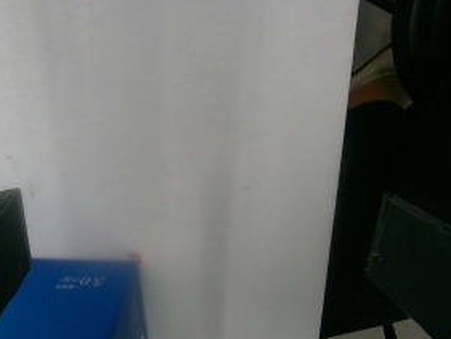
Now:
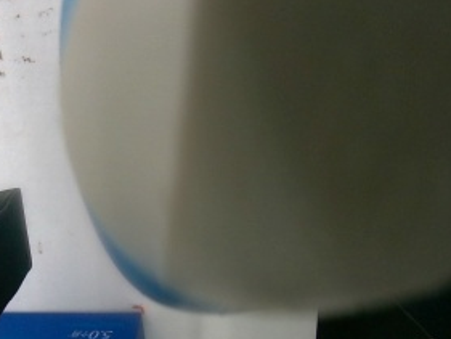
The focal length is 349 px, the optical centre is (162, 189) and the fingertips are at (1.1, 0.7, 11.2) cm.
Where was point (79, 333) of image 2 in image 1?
[70, 278]
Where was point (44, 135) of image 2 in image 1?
[31, 64]
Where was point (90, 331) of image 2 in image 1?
[82, 277]
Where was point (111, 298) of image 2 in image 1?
[106, 245]
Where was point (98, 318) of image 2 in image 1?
[91, 266]
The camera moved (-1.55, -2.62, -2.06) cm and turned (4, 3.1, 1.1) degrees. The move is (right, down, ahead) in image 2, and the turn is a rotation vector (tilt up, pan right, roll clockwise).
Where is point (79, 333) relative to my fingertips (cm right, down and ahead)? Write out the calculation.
Same point in image 1: (70, 278)
Lens distortion: small
Without the rotation = (70, 278) rotated by (-4, -3.1, -1.1) degrees = (49, 308)
Parallax in x = 49 - 79 = -30 px
Pixels from centre = 49 - 162 = -113 px
Depth = (focal length * move right - pixels from centre * move ahead) / parallax = (349 * (-1.55) - (-113) * (-2.06)) / (-30) = (-540.95 - 232.78) / (-30) = -773.73 / (-30) = 25.8 cm
Right of the camera = (x - centre x) * depth / focal length = (79 - 162) * 25.8 / 349 = -6.1 cm
Down from the camera = (y - centre y) * depth / focal length = (333 - 189) * 25.8 / 349 = 10.6 cm
From the fingertips = (right, down, depth) - fingertips = (-6.1, 10.6, 25.8) - (1.1, 0.7, 11.2) = (-7.2, 9.9, 14.6) cm
Between the fingers? no
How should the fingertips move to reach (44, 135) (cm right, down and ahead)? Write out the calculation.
Same point in image 1: (31, 64)
Lens distortion: small
Without the rotation = (31, 64) rotated by (-4, -3.1, -1.1) degrees = (10, 91)
Parallax in y = 91 - 135 = -44 px
Pixels from centre = 91 - 189 = -98 px
Depth = (focal length * move down - pixels from centre * move ahead) / parallax = (349 * (-2.62) - (-98) * (-2.06)) / (-44) = (-914.38 - 201.88) / (-44) = -1116.26 / (-44) = 25.4 cm
Right of the camera = (x - centre x) * depth / focal length = (44 - 162) * 25.4 / 349 = -8.6 cm
Down from the camera = (y - centre y) * depth / focal length = (135 - 189) * 25.4 / 349 = -3.9 cm
From the fingertips = (right, down, depth) - fingertips = (-8.6, -3.9, 25.4) - (1.1, 0.7, 11.2) = (-9.7, -4.6, 14.2) cm
Between the fingers? no
